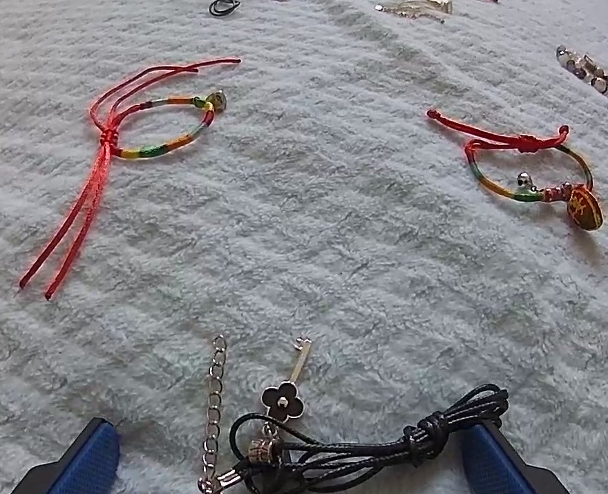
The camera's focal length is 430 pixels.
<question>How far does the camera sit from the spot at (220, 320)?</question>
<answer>Around 11.8 centimeters.</answer>
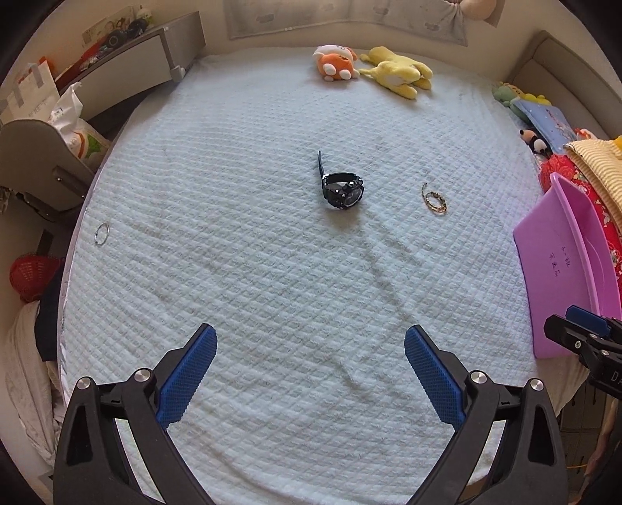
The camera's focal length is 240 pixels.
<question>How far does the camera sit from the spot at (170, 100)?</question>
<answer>Around 53.6 centimeters.</answer>
